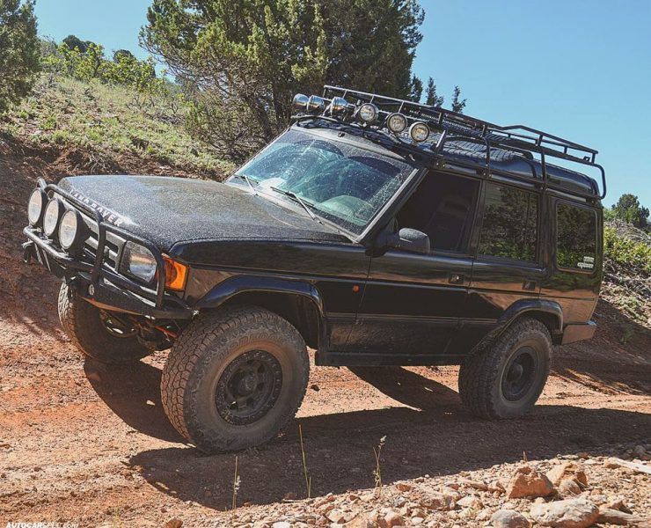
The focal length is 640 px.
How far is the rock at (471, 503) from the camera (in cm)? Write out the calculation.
Opposite edges: (457, 503), (482, 504)
Actual size ≈ 13.2 cm
Apparent size = sqrt((482 - 457)^2 + (504 - 503)^2) = 25 px
Depth = focal length * actual size / apparent size = 640 * 13.2 / 25 = 337.9 cm
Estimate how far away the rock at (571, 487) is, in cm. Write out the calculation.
Opposite edges: (557, 489), (581, 489)
Actual size ≈ 13.1 cm
Apparent size = 581 - 557 = 24 px
Depth = focal length * actual size / apparent size = 640 * 13.1 / 24 = 349.3 cm
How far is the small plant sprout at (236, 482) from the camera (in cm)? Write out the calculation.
Opposite edges: (237, 455), (233, 509)
Actual size ≈ 28.3 cm
Apparent size = sqrt((237 - 233)^2 + (509 - 455)^2) = 54 px
Depth = focal length * actual size / apparent size = 640 * 28.3 / 54 = 335.4 cm
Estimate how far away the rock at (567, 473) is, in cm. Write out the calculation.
Opposite edges: (547, 473), (586, 474)
Actual size ≈ 22.9 cm
Apparent size = sqrt((586 - 547)^2 + (474 - 473)^2) = 39 px
Depth = focal length * actual size / apparent size = 640 * 22.9 / 39 = 375.8 cm
